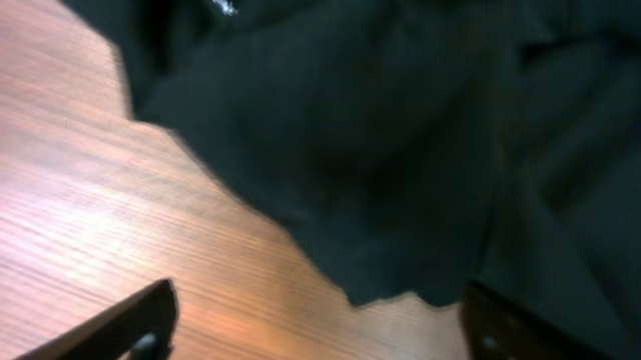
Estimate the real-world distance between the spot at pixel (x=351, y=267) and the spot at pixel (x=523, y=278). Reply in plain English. Roughly 95 mm in a straight line.
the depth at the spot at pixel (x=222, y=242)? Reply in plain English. 167 mm or so.
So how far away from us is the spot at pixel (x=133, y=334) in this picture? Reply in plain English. The spot at pixel (x=133, y=334) sits about 74 mm away.
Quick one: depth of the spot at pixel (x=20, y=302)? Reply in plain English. Roughly 168 mm.
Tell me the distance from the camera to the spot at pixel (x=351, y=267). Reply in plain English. The depth is 160 mm.
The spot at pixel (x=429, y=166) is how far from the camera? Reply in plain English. The depth is 153 mm.
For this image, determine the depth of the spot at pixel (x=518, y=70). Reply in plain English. I'd estimate 146 mm.
